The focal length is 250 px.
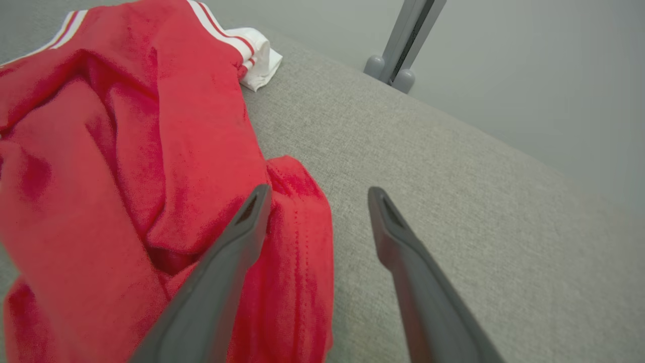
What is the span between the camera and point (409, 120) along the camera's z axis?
23.8 centimetres

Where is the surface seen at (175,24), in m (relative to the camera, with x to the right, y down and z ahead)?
(-0.103, -0.109, 0.169)

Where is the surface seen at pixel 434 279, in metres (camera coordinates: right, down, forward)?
(0.031, 0.027, 0.066)

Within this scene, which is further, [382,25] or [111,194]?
[382,25]

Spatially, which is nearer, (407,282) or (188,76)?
(407,282)

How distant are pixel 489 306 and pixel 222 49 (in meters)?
0.242

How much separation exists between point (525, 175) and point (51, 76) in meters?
0.368

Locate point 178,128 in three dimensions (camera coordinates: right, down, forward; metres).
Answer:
(-0.077, -0.027, 0.130)

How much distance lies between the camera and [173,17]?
173 millimetres

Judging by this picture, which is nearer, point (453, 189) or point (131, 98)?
point (131, 98)

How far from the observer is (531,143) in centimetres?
47.5

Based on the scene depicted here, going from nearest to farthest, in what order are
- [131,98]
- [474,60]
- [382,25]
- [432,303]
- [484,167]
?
[432,303] → [131,98] → [484,167] → [474,60] → [382,25]

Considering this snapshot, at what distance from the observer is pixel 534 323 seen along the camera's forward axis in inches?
5.75

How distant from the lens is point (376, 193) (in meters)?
0.098

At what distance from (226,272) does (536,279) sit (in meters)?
0.205

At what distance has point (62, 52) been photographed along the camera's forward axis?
0.134 meters

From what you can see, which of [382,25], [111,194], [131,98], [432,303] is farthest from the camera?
[382,25]

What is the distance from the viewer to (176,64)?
152mm

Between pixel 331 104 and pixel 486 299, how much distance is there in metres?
0.185

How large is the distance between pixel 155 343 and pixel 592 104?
60.6 cm

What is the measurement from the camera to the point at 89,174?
0.375 feet

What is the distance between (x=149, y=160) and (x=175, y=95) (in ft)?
0.135

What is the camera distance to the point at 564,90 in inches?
15.33
